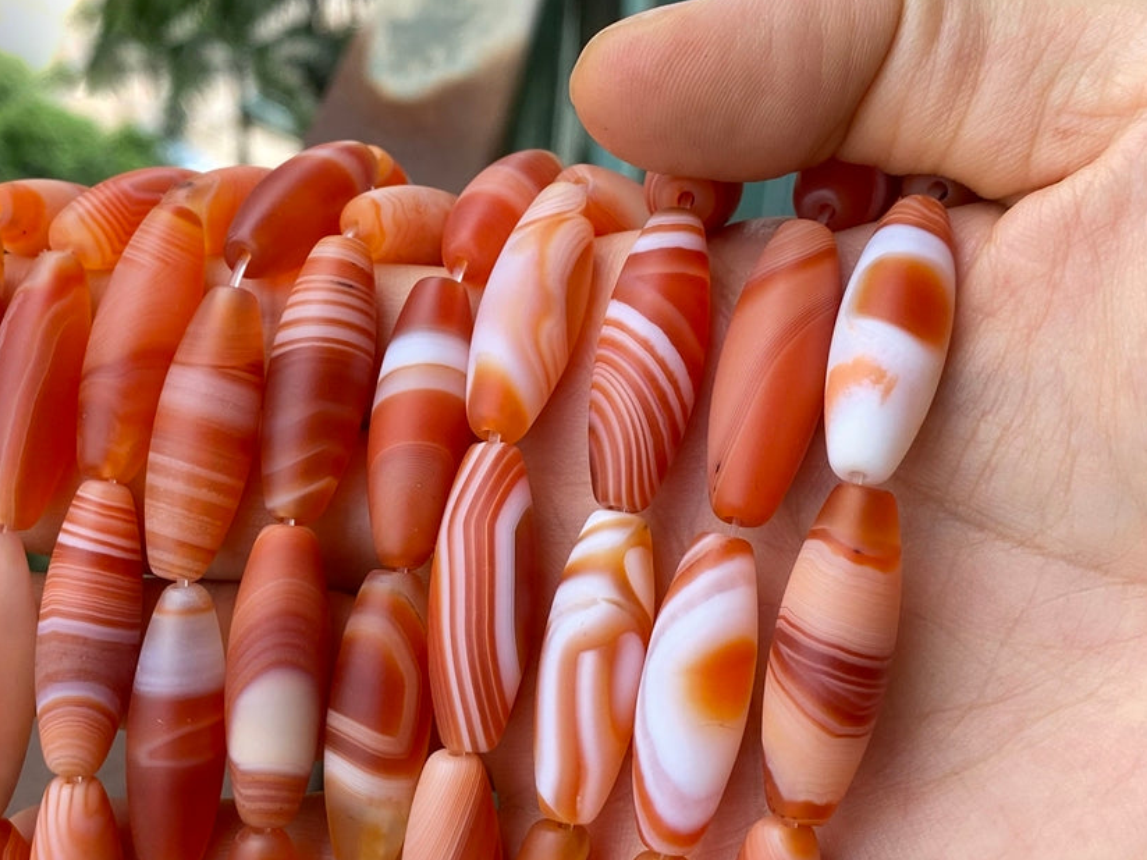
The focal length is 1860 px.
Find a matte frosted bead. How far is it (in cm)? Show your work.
Position in the image: (830, 653)
Edge pixels: (796, 820), (863, 489)
Span in pixels = √((863 − 796)² + (820 − 489)²) = 338 px
Real span ≈ 3.0 cm
Depth = focal length × real span / span in pixels = 1860 × 3.0 / 338 = 16.5 cm
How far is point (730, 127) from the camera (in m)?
0.18
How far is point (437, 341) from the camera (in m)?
0.18
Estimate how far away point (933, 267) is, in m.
0.17
